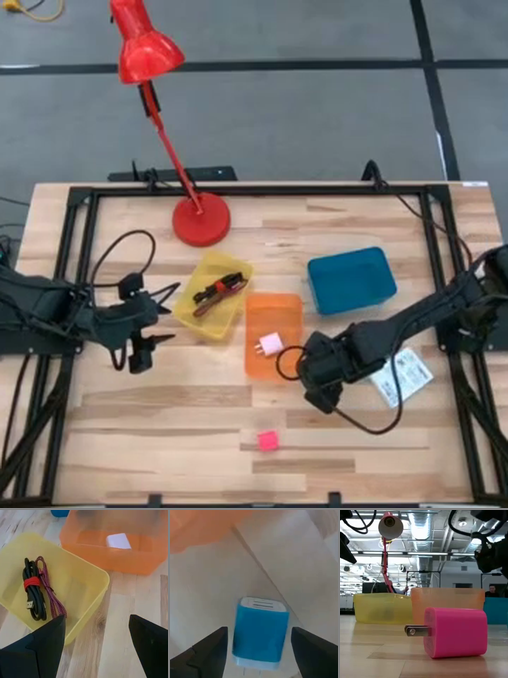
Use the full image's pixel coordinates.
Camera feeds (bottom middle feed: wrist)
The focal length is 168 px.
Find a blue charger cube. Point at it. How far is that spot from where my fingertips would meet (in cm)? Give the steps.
Where the fingertips would meet: pixel (261, 632), depth ≈ 10.9 cm
Blue charger cube: pixel (260, 636), depth ≈ 9.9 cm
Ahead = object depth - fingertip depth = 9.9 - 10.9 = -1.0 cm
Right of the fingertips ≈ -0.1 cm
Down from the fingertips ≈ 0.1 cm
Total distance = sqrt(ahead^2 + right^2 + down^2) = sqrt((-1.0)^2 + (-0.1)^2 + 0.1^2) = 1.0 cm
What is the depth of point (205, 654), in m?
0.067
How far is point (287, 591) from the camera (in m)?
0.124
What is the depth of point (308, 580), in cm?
12.1
